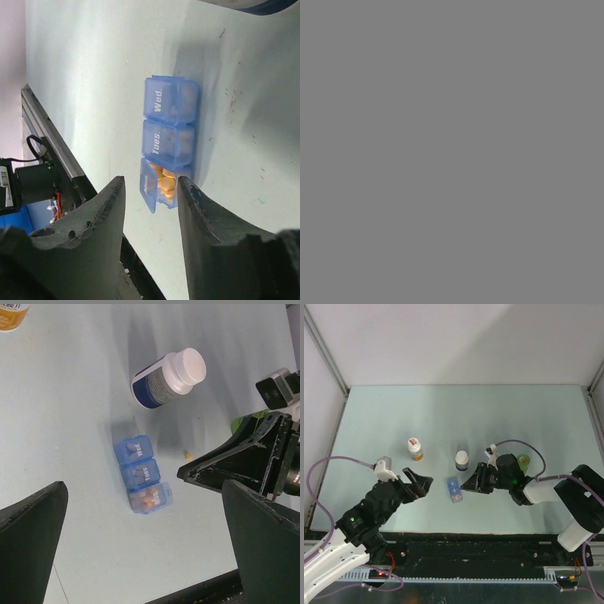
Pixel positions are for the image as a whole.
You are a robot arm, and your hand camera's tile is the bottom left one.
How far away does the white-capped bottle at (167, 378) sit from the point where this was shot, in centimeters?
Roughly 29.6 centimeters.
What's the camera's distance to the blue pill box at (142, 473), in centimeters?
Roughly 30.2 centimeters.
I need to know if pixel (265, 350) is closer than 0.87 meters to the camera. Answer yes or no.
Yes.
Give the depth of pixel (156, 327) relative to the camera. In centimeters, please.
Roughly 39.4 centimeters.
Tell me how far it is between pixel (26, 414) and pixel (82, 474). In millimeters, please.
Roughly 79 millimeters.
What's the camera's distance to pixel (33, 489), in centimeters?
Roughly 24.7 centimeters.
